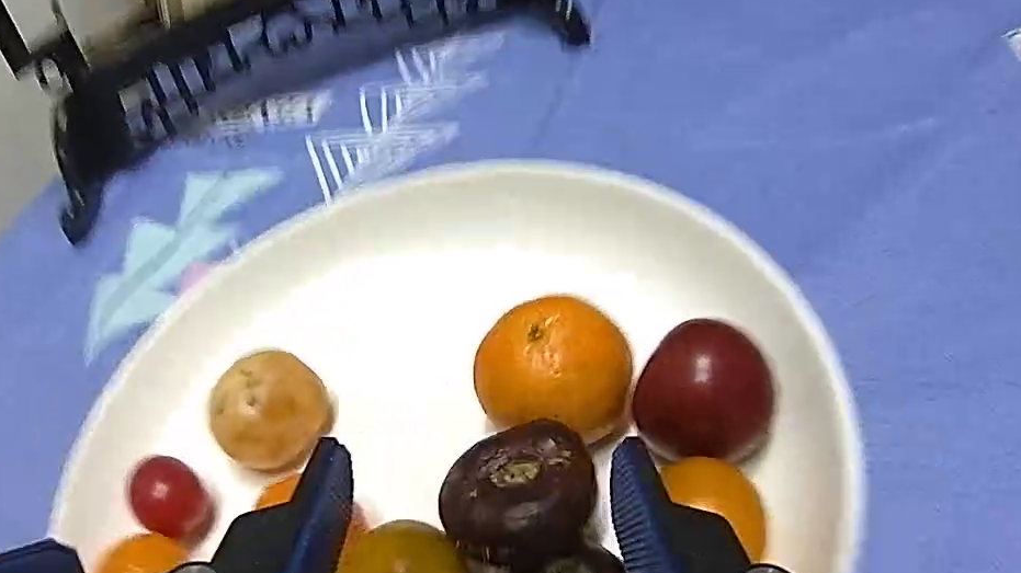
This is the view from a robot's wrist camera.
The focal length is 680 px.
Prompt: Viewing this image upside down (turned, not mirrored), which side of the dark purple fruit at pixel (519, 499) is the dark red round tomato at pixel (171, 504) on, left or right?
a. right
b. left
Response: a

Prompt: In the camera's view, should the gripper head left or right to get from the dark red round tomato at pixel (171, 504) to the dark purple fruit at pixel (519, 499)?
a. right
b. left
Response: a

